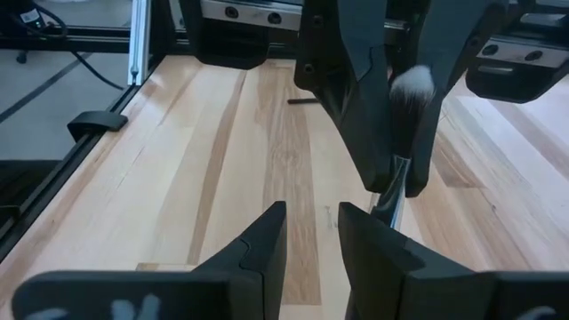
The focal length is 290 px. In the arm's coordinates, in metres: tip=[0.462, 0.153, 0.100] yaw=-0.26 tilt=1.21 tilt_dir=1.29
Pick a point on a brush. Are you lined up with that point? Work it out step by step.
Brush: at (412, 92)
Where the gripper would land if lowered vertically: below the picture
Offset right in the picture ≈ 0.027 m
Offset up in the picture ≈ 0.012 m
Picture right, in the arm's axes = (cos(yaw), sin(yaw)) = (cos(-0.26), sin(-0.26)) = (0.966, -0.257)
Picture up, in the arm's axes = (-sin(yaw), cos(yaw)) = (0.257, 0.966)
Move = offset right × picture right + offset up × picture up = 0.027 × (0.966, -0.257) + 0.012 × (0.257, 0.966) = (0.029, 0.005) m
Target = tip + move = (0.462, 0.153) + (0.029, 0.005) = (0.491, 0.158) m
Distance to move = √(0.029² + 0.005²) = 0.029 m
Lined up (within 0.02 m)? 0.029 ≥ 0.02, so no
